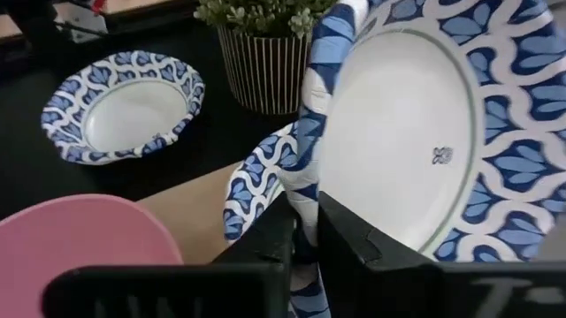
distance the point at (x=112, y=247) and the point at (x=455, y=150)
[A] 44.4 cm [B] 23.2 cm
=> B
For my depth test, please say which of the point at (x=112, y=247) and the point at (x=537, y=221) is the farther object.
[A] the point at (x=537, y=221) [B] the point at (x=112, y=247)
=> B
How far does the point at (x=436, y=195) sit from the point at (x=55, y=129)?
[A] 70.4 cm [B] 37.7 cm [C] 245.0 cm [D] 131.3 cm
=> B
